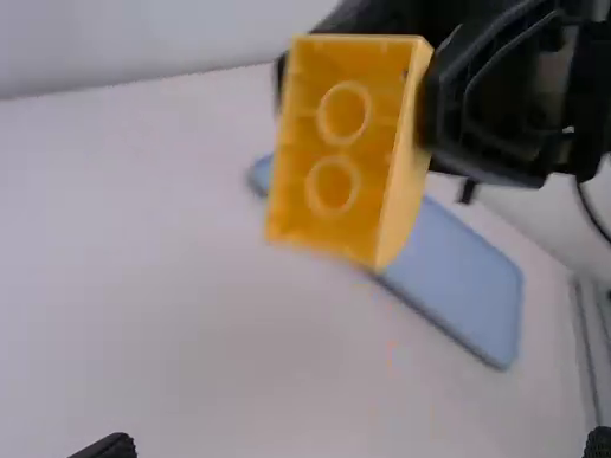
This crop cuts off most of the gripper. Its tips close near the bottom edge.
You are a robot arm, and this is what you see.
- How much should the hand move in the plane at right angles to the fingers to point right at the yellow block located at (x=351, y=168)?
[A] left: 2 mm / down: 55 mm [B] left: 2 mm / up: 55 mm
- [B] left: 2 mm / up: 55 mm
